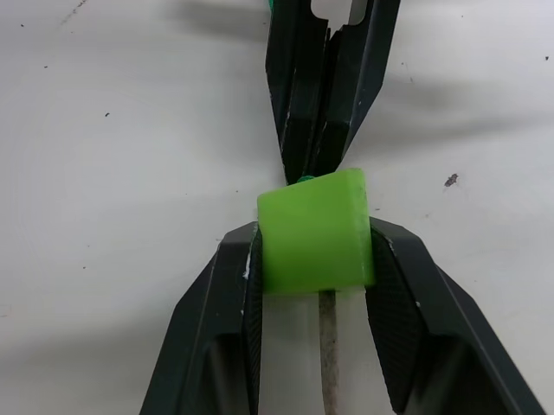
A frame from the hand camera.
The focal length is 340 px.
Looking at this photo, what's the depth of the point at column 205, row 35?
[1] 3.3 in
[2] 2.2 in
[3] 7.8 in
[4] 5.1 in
[4]
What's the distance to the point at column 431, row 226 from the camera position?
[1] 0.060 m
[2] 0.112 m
[2]
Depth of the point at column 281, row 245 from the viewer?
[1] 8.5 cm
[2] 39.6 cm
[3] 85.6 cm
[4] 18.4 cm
[1]
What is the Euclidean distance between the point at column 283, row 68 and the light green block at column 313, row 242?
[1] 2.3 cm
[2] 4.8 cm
[2]
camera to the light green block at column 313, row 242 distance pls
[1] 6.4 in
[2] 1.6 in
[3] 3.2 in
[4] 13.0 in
[3]
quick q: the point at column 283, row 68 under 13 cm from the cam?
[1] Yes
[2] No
[1]
